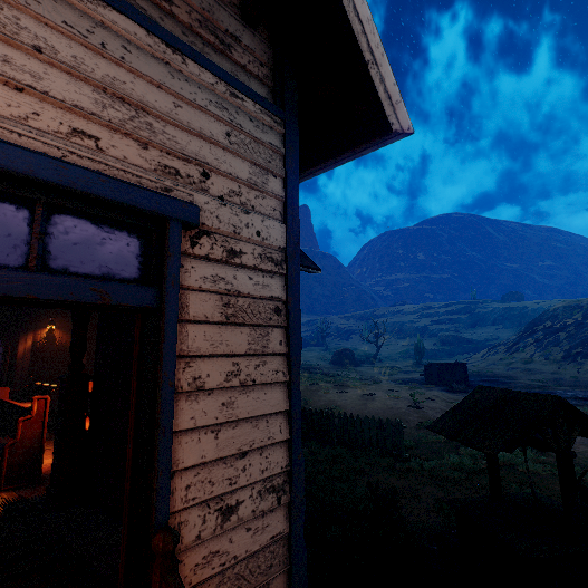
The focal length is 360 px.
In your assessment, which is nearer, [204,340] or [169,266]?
[169,266]

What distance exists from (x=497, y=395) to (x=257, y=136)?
4.63 m

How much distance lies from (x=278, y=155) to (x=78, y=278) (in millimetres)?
1968

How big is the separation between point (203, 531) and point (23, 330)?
559 inches

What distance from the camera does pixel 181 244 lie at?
2258 mm

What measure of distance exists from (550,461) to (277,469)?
995 cm

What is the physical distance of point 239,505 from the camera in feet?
7.75

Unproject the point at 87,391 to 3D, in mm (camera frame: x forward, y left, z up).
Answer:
(5196, 2957, -1381)

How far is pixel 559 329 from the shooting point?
37639 millimetres

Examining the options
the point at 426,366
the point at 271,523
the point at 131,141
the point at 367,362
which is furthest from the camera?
the point at 367,362

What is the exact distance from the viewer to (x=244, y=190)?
2742mm

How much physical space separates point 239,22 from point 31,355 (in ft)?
46.8

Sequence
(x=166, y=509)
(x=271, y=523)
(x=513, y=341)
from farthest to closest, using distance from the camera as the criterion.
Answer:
(x=513, y=341) > (x=271, y=523) > (x=166, y=509)

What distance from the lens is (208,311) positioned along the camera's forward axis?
7.72ft

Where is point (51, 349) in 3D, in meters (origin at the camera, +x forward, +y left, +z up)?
(13.56, 9.07, -2.07)

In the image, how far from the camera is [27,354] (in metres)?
13.0

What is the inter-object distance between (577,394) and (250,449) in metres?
24.5

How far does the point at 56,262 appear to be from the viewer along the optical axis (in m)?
13.1

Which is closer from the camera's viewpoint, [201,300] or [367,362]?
[201,300]

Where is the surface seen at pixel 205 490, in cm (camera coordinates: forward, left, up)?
(219, 53, -118)

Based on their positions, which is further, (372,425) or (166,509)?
(372,425)

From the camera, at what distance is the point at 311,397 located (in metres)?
18.4

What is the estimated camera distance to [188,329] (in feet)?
7.35
